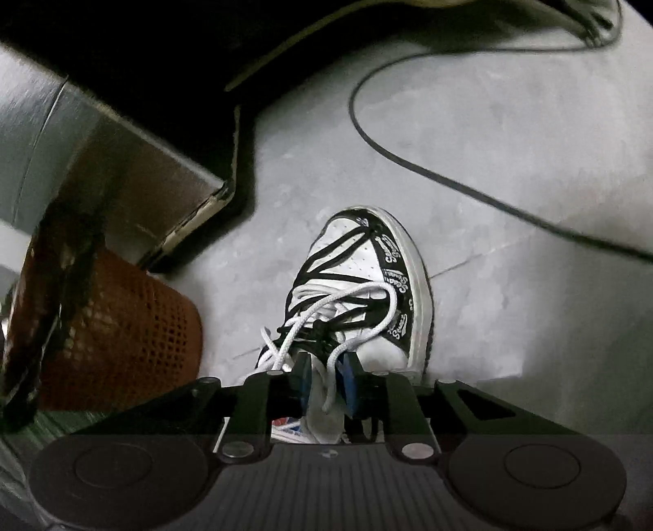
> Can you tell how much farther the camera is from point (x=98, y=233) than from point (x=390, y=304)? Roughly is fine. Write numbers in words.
nine centimetres
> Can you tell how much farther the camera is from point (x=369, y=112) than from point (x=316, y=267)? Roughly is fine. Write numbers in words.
fifteen centimetres
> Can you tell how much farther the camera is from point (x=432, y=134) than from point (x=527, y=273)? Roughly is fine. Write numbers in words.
nine centimetres
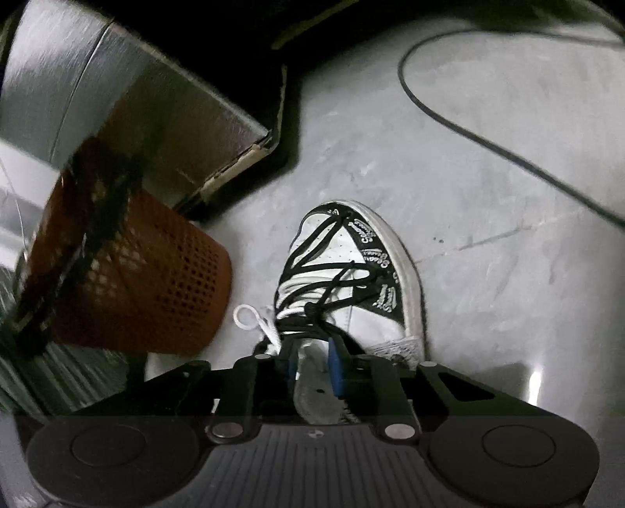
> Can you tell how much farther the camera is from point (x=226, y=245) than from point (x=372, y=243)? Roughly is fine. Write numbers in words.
twenty-two centimetres
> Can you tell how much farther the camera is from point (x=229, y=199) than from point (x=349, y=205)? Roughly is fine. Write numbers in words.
twenty-three centimetres
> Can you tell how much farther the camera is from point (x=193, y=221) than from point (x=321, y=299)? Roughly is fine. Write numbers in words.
thirty-four centimetres
